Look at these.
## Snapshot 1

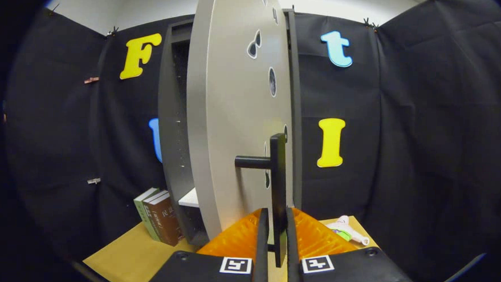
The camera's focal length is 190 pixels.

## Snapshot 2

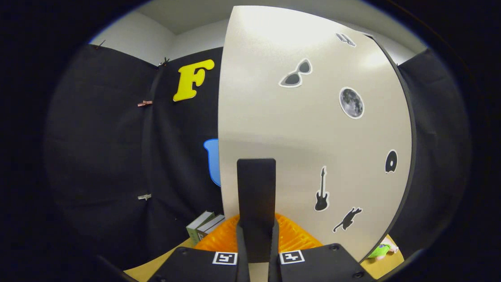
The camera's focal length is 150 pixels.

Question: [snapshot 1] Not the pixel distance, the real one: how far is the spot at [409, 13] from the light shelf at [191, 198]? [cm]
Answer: They're about 129.9 cm apart.

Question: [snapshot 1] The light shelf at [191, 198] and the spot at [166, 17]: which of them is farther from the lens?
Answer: The spot at [166, 17] is farther.

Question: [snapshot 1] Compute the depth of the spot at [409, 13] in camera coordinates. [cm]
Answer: Close to 42.9 cm.

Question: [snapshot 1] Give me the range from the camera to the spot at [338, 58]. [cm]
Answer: Maybe 81.3 cm.

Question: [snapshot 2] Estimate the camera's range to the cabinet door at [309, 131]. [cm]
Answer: About 15.3 cm from the camera.

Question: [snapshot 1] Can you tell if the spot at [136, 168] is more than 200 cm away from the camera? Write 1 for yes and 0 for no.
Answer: 0

